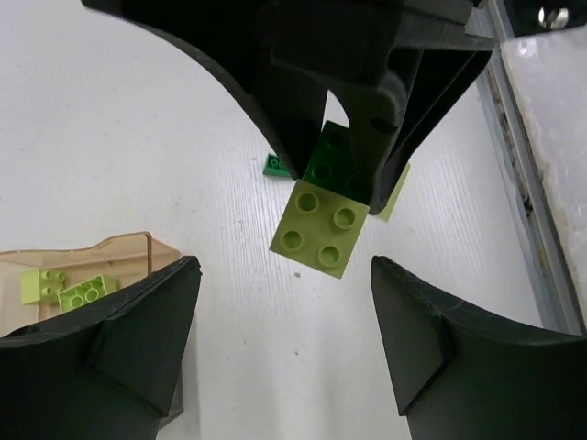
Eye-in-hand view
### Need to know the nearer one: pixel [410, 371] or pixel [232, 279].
pixel [410, 371]

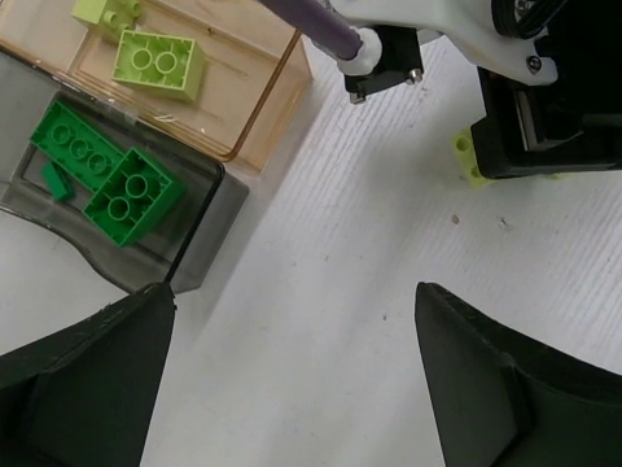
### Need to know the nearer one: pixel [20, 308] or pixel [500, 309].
pixel [500, 309]

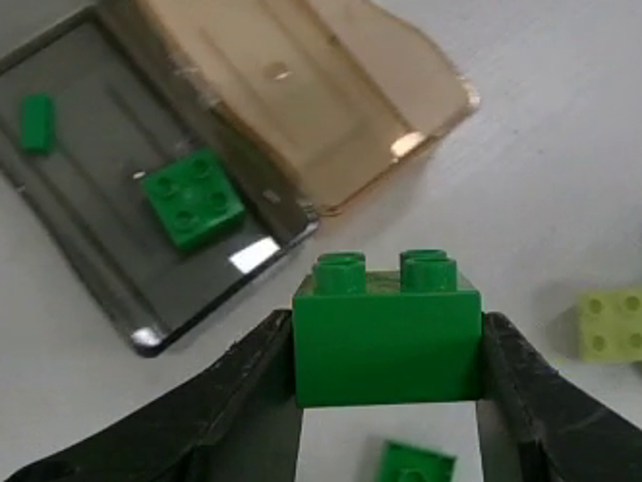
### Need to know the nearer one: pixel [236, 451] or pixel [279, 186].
pixel [236, 451]

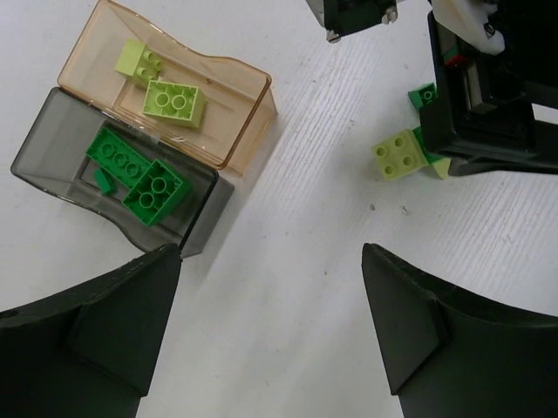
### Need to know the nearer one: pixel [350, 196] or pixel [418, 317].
pixel [418, 317]

